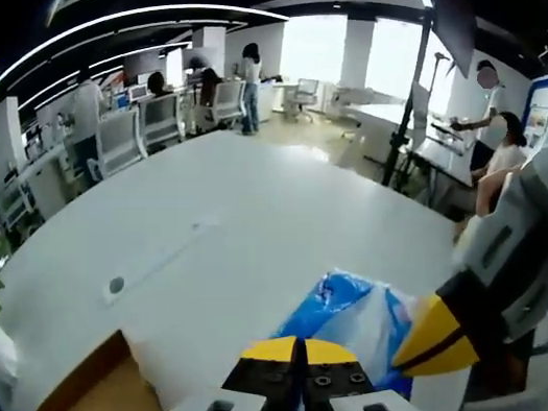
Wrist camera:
* **the soft blue-and-white pack seen at x=356, y=314 to pixel x=245, y=338 straight line:** 21.0 cm
* **depth reading for the soft blue-and-white pack seen at x=356, y=314:** 12.2 cm
* **the flat power strip seen at x=153, y=264 distance from viewpoint:** 37.8 cm
* **farther from camera (pixel x=420, y=367 vs the table seen at x=267, y=201):** The table seen at x=267, y=201
* **pixel x=365, y=73 depth estimate:** 350.4 cm
* **pixel x=392, y=305 z-depth:** 11.7 cm
